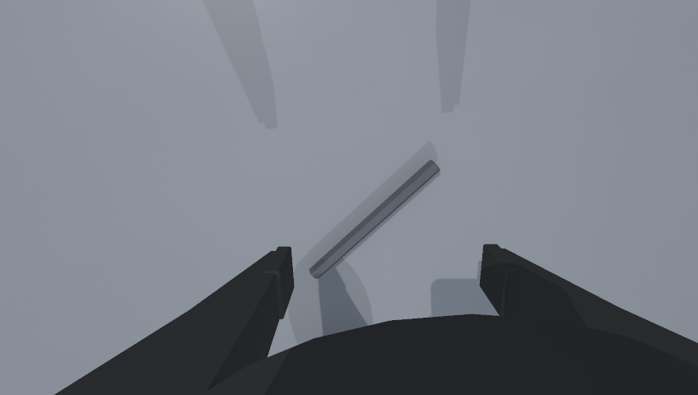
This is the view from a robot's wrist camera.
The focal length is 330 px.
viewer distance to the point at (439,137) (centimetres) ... 15.4
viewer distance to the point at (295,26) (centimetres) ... 14.2
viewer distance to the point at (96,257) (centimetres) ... 16.6
